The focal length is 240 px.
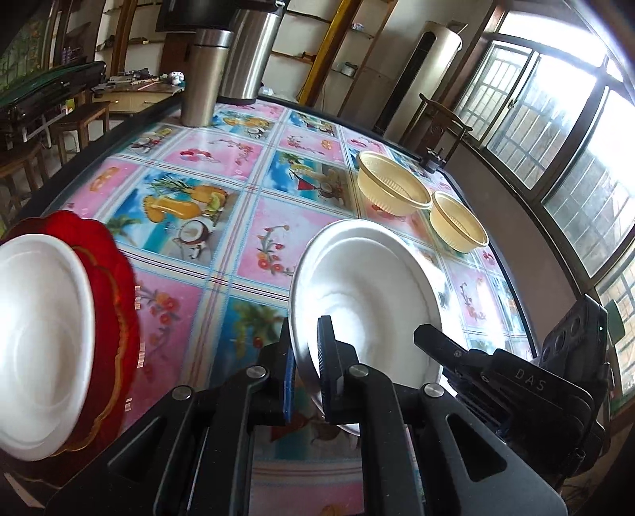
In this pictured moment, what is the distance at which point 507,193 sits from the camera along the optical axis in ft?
3.32

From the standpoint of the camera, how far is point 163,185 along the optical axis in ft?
0.80

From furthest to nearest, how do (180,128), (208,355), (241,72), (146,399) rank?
(241,72) > (180,128) > (208,355) > (146,399)

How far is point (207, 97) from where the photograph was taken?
12.92 inches

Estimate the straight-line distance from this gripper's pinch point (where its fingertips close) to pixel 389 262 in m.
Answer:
0.08

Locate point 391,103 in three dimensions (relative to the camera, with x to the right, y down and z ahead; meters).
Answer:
(0.743, -1.348, 1.690)

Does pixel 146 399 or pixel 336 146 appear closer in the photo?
pixel 146 399

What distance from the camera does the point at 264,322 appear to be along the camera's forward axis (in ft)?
0.62

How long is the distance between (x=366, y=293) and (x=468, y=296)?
0.26m

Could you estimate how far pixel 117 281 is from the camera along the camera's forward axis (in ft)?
0.42

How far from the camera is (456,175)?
1.43m

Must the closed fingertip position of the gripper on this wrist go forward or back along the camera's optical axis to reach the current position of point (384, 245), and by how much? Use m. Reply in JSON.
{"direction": "forward", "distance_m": 0.033}

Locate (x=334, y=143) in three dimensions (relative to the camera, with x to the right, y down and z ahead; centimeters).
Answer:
(6.4, -25.7, 49.3)

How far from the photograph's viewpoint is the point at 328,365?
0.08 meters

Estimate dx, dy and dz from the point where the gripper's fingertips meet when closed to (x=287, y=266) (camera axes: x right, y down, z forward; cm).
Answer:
(-1.7, -2.9, 10.4)

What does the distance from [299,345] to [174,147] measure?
1.131ft

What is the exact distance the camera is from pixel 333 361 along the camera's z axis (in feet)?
0.28

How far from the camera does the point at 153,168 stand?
257mm

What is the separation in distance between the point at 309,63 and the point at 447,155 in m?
1.50

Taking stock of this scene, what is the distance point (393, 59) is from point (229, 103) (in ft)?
6.77

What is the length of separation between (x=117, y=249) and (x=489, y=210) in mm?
1633

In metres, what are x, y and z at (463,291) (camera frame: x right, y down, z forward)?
(0.242, 0.048, 0.317)

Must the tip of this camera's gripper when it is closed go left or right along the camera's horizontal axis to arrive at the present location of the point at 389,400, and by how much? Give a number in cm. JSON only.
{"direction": "right", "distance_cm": 2.5}

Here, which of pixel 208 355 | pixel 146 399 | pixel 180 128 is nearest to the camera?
pixel 146 399

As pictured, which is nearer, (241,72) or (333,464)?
(333,464)

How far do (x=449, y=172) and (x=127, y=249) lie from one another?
1.91 metres
